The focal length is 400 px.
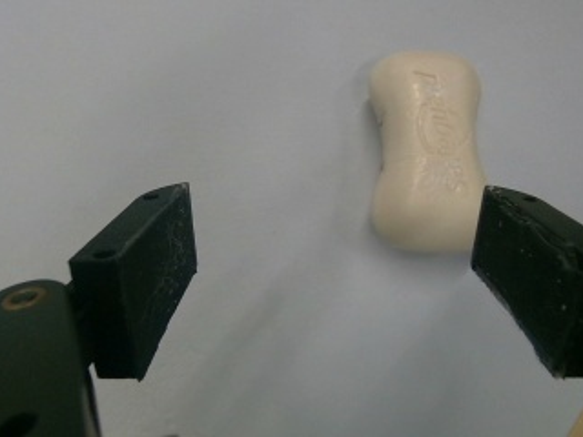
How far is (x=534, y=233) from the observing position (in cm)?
7.9

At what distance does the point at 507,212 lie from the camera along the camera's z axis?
8.8 centimetres

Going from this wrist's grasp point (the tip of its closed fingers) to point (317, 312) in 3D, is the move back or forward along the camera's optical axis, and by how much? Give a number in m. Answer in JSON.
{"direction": "forward", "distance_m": 0.061}

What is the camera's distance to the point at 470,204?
151 mm

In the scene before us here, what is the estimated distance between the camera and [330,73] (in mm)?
203

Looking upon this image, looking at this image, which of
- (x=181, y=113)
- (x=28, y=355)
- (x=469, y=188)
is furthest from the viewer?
(x=181, y=113)

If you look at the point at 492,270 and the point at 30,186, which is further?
the point at 30,186

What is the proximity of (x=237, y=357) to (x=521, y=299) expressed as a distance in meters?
0.114

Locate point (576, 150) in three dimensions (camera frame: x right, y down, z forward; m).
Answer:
(0.144, -0.035, 0.192)

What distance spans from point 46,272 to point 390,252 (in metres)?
0.150

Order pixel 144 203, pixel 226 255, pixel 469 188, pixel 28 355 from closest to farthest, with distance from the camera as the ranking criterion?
pixel 28 355, pixel 144 203, pixel 469 188, pixel 226 255

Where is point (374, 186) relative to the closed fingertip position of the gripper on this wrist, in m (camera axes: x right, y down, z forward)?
(0.030, -0.010, 0.078)

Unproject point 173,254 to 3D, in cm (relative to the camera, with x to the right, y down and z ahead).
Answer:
(-2.7, 0.8, 9.3)

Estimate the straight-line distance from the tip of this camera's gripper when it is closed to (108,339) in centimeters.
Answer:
6.1

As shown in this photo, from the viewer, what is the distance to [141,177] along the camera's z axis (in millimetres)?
187

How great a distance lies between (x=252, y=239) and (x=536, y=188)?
5.47 inches

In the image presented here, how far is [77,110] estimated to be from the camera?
198 mm

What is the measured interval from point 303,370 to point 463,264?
0.085 metres

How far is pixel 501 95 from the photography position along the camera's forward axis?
7.91 inches

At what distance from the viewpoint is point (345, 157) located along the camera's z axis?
19.0 centimetres

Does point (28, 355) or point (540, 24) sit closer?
point (28, 355)

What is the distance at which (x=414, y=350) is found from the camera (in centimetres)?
16.4

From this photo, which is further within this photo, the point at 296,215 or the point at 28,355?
the point at 296,215

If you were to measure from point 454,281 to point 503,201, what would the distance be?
90 millimetres

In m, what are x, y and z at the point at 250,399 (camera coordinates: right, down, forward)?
(-0.016, 0.073, 0.158)

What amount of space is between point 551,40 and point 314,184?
0.522 ft

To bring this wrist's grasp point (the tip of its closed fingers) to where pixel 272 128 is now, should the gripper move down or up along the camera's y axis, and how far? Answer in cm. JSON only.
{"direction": "up", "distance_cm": 4.0}
